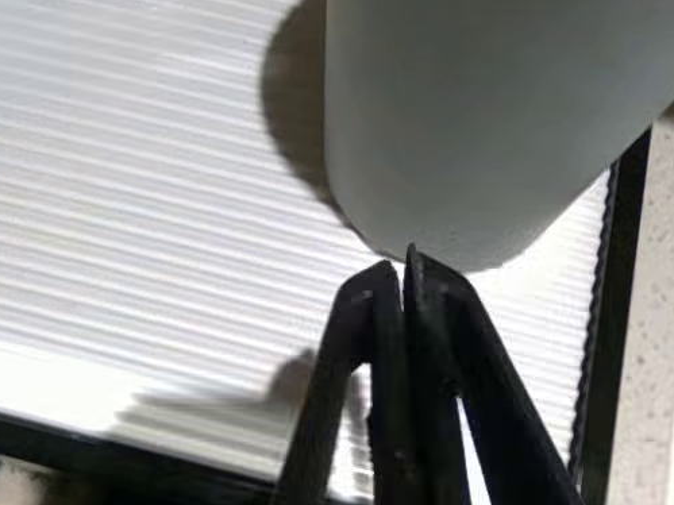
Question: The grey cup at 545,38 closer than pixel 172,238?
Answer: Yep

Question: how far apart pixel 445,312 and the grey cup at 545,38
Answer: About 3.8cm apart.

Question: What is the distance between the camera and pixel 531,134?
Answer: It's 13.9cm away.

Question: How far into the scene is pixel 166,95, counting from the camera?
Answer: Depth: 22.3cm.

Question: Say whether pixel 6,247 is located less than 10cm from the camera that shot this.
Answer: Nope

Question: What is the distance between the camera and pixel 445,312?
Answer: It's roughly 12.3cm from the lens.

